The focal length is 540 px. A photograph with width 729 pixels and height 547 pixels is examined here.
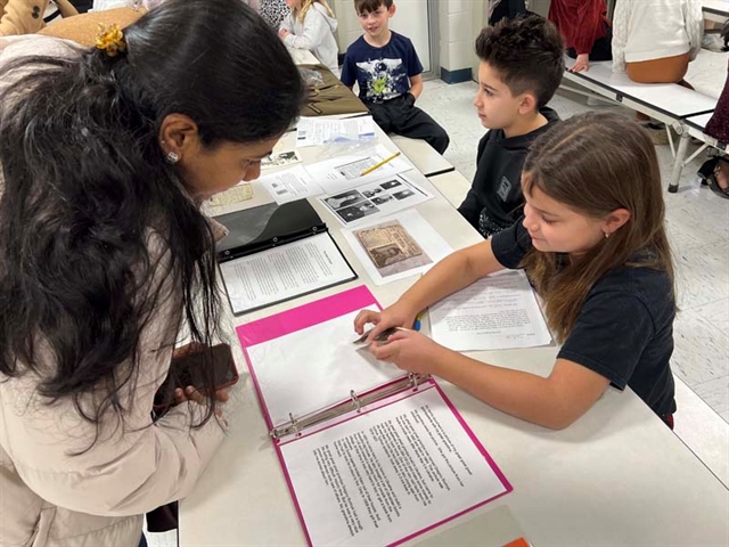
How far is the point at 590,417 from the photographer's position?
0.78 m

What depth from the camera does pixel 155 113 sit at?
58cm

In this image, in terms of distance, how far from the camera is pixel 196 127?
0.59m

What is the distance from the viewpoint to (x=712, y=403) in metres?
1.55

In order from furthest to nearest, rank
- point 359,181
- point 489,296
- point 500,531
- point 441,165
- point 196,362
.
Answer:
1. point 441,165
2. point 359,181
3. point 489,296
4. point 196,362
5. point 500,531

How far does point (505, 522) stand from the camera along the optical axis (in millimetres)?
649

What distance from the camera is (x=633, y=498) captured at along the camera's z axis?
2.19ft

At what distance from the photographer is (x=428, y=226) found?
125 cm

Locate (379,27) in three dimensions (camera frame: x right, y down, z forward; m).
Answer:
(0.07, -1.10, 2.42)

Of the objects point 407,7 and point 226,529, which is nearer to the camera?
point 226,529

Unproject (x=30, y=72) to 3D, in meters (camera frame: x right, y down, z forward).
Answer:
(-0.37, -0.22, 0.60)

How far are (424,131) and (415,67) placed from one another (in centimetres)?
47

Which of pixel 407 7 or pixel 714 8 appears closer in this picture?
pixel 714 8

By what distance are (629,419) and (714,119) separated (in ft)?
6.14

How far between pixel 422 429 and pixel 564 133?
53 cm

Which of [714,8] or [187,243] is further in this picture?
[714,8]

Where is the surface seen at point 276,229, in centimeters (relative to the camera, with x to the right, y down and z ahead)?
(-20, -10, 124)

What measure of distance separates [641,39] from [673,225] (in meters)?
0.97

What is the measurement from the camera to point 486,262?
1.06 metres

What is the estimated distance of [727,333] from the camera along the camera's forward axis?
1.75 metres

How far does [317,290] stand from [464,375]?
383mm

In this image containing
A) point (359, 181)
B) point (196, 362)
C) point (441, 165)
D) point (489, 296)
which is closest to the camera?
point (196, 362)

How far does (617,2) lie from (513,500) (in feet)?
9.45
